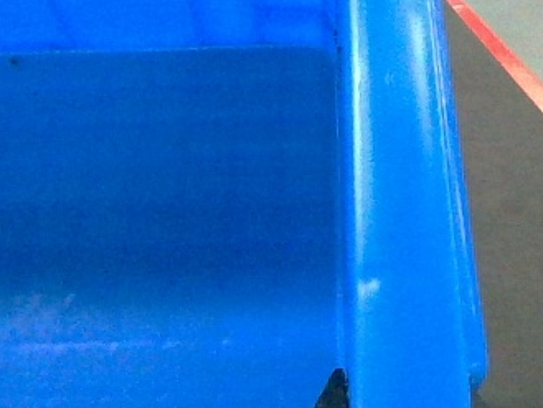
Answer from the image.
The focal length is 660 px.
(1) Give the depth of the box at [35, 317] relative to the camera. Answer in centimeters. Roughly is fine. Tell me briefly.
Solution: From where the picture was taken, the box at [35, 317] is about 28 centimeters away.
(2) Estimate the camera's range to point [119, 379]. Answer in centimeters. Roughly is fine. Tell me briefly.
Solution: Looking through the camera, point [119, 379] is about 25 centimeters away.
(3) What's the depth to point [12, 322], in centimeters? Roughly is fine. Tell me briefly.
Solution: The camera is separated from point [12, 322] by 28 centimeters.
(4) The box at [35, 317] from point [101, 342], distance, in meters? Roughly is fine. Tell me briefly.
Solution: Taking depth into account, the box at [35, 317] and point [101, 342] are 0.03 meters apart.
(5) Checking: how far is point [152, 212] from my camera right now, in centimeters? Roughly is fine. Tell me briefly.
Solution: Point [152, 212] is at a depth of 29 centimeters.
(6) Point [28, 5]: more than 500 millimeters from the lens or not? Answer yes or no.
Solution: No.
